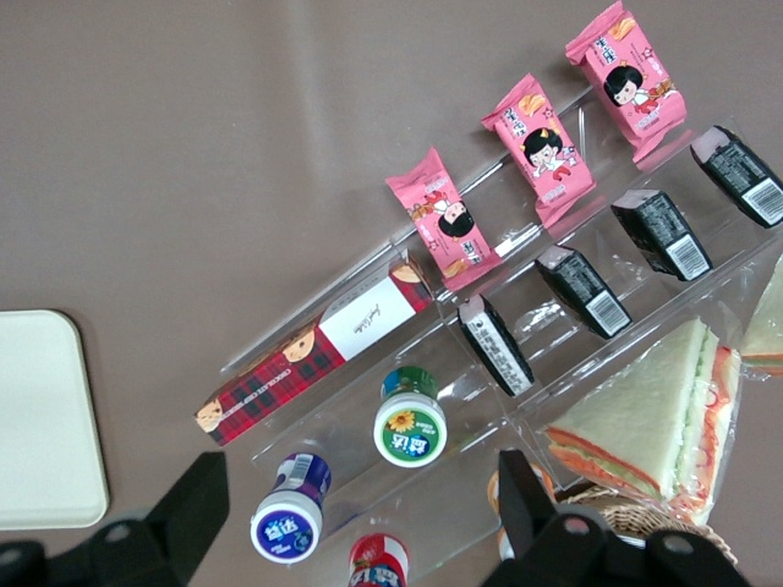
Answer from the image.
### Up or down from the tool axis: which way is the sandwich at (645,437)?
down

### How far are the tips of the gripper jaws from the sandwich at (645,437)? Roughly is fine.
208 mm

